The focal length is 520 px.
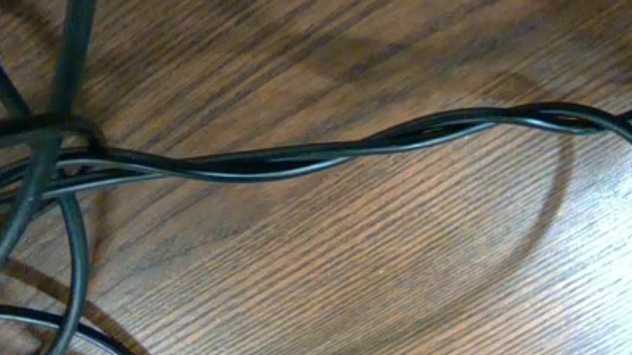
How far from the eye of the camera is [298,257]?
0.14 metres

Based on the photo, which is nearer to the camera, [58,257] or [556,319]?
[58,257]

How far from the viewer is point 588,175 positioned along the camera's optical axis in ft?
0.47

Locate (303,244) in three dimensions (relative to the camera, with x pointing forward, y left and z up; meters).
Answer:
(0.138, 0.004, -0.018)

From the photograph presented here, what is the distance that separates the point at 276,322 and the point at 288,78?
0.07 metres

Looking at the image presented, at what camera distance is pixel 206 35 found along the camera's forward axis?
123 mm

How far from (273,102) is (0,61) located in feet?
0.21

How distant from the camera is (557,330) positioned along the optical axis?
15.4 cm

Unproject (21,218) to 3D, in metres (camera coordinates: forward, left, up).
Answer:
(0.124, 0.072, -0.010)

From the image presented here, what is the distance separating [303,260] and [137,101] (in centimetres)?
5.9

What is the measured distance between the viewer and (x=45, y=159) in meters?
0.12

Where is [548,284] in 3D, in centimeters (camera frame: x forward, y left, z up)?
(15.0, -6.8, -3.1)

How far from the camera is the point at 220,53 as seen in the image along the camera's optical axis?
0.408 feet

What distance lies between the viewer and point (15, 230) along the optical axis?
12.4cm

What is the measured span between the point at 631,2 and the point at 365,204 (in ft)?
0.28

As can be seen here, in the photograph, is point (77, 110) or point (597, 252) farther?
point (597, 252)

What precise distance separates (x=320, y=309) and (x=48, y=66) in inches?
3.64

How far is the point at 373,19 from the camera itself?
0.13 metres

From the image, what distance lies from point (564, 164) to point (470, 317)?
50 mm

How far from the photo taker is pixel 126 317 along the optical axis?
0.454 feet
